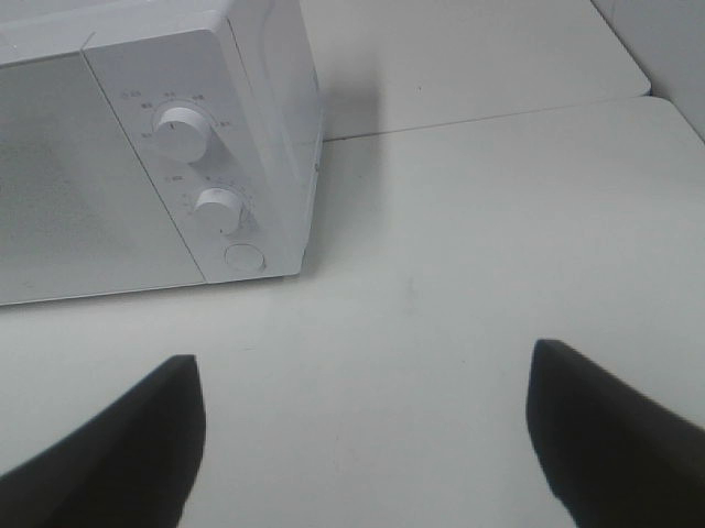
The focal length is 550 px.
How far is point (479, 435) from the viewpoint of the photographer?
31.8 centimetres

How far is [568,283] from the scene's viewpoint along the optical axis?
1.268 feet

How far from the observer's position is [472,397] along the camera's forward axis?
0.33 m

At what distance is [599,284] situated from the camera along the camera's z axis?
38.3 centimetres

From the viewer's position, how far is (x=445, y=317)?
14.97 inches

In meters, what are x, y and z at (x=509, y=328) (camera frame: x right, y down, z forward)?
(0.105, 0.057, 0.367)

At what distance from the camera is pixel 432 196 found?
474 millimetres

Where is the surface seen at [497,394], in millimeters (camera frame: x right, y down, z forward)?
(88, 92, 334)

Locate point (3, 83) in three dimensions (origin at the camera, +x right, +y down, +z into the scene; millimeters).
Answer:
(-188, -87, 299)

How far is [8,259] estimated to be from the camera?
400 millimetres

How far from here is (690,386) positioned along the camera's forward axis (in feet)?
1.06

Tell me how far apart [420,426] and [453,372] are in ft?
0.14

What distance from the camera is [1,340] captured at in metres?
0.42
